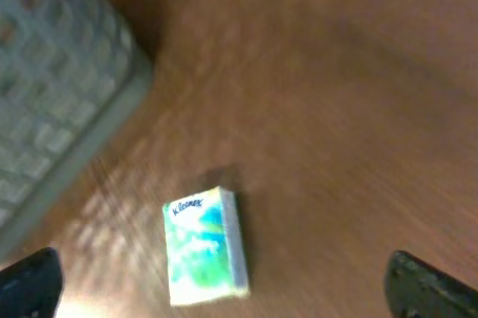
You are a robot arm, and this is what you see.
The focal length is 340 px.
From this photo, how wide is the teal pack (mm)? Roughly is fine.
Around 55 mm
